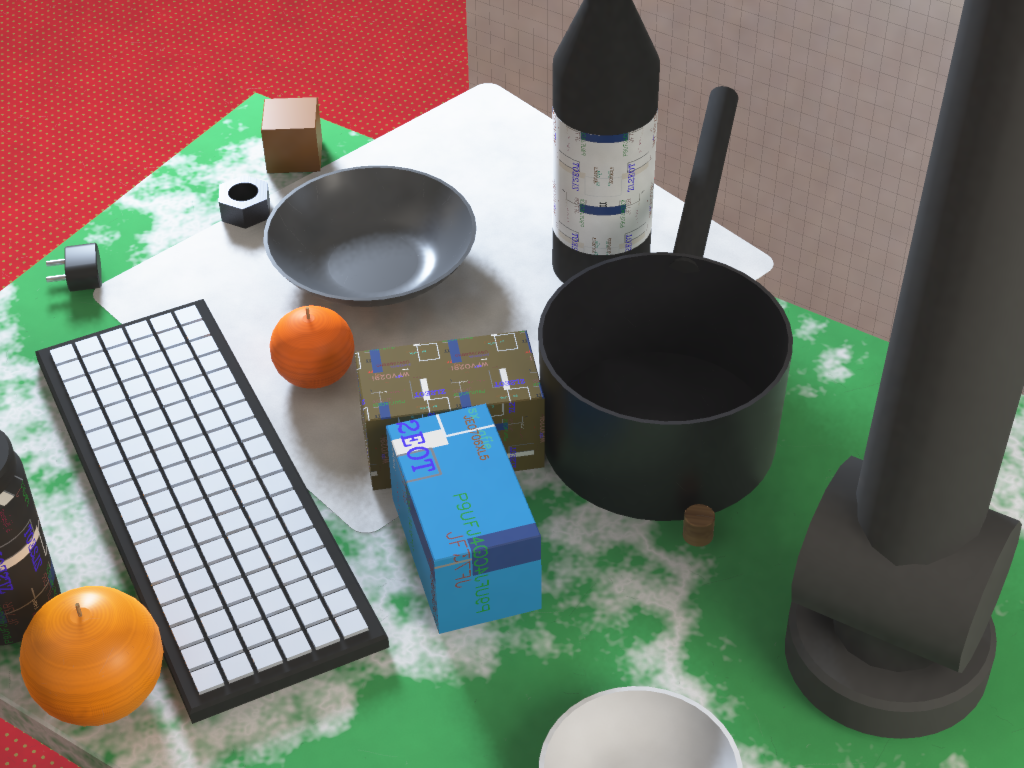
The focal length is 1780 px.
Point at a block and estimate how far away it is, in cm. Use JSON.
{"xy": [292, 135], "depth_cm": 144.7}
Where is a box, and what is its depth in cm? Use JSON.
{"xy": [464, 518], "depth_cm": 110.2}
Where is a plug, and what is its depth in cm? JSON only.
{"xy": [79, 267], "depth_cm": 135.7}
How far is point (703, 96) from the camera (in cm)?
172.9
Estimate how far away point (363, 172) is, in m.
1.42
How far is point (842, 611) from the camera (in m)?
1.03
